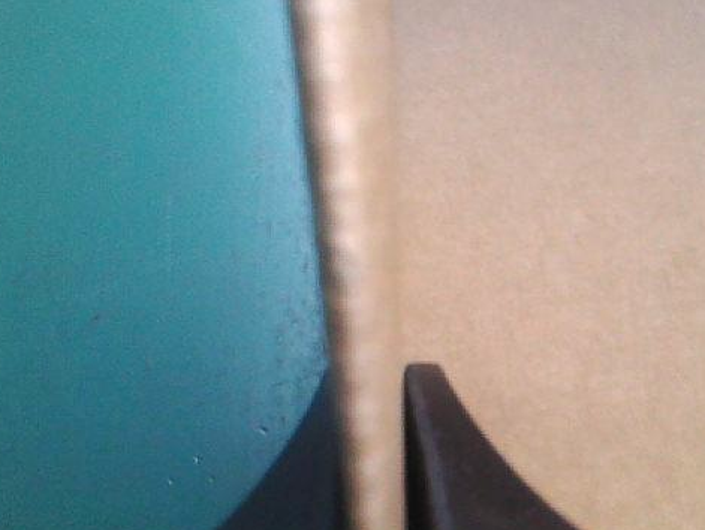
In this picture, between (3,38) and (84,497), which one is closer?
(84,497)

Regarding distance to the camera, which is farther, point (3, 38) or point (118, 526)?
point (3, 38)

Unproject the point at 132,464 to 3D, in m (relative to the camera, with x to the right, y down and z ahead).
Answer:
(-0.094, 0.086, 0.329)

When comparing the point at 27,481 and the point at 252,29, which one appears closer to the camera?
the point at 27,481

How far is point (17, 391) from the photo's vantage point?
0.340 m

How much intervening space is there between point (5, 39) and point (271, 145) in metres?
0.152

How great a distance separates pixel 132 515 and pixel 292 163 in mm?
173

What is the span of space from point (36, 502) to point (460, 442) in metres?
0.288

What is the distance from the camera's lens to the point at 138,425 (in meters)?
0.333

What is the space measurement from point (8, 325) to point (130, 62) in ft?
0.470

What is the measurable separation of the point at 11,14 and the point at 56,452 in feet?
0.746

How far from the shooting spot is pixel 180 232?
0.357 m

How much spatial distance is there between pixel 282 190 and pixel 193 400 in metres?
0.106

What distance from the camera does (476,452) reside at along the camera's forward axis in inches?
3.55

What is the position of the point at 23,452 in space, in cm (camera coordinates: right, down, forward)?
(-14.2, 8.1, 33.3)

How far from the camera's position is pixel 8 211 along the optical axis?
36.2cm

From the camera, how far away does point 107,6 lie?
0.393m

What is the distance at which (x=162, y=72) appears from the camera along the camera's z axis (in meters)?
0.381

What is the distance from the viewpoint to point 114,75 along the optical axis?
0.382 metres

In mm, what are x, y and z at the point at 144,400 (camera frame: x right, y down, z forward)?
(-92, 60, 336)

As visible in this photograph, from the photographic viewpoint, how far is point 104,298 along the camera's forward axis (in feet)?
1.147
